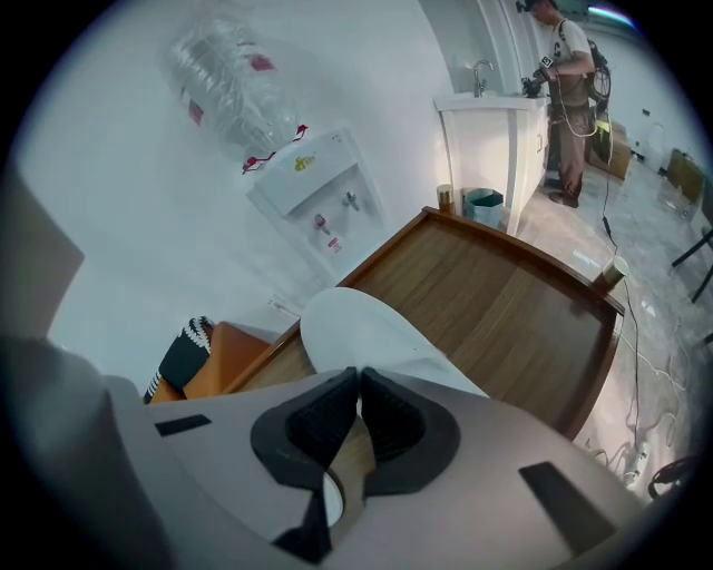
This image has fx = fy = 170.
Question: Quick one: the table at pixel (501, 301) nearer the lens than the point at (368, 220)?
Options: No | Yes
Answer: Yes

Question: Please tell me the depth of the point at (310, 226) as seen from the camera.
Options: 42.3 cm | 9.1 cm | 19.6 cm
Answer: 42.3 cm

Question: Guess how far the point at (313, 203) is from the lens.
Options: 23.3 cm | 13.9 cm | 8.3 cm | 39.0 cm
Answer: 39.0 cm

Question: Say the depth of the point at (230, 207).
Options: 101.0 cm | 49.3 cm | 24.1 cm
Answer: 49.3 cm

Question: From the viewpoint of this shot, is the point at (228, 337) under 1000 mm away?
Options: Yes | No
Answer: Yes

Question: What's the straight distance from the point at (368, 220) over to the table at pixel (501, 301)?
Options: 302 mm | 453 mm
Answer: 453 mm

